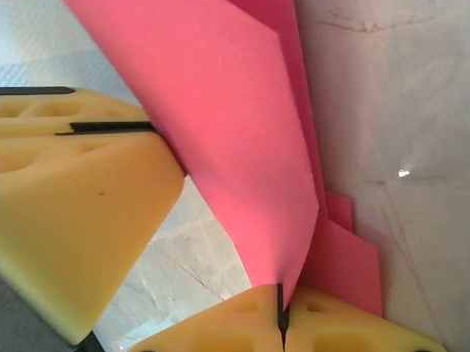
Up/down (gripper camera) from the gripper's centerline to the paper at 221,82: up
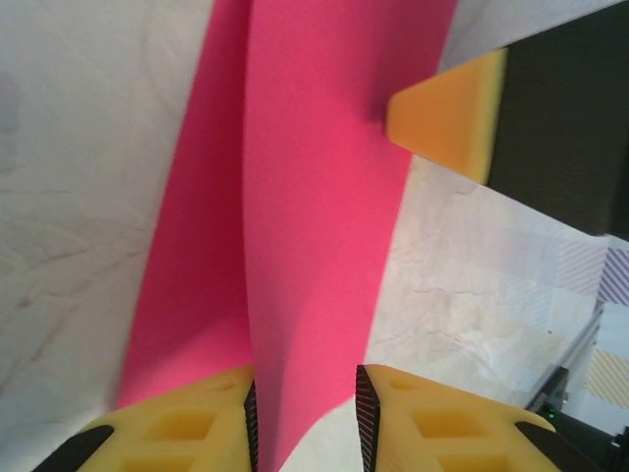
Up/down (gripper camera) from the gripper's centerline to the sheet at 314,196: up
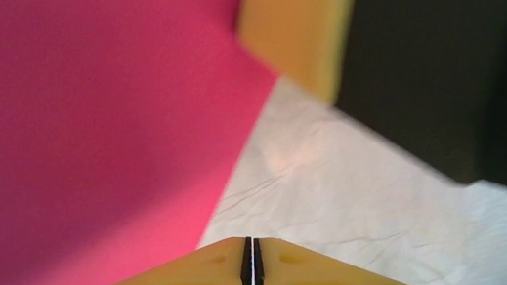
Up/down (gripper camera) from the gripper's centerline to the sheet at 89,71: up
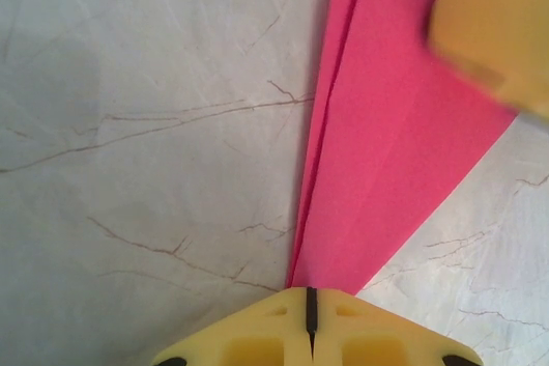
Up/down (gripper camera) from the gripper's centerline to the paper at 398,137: up
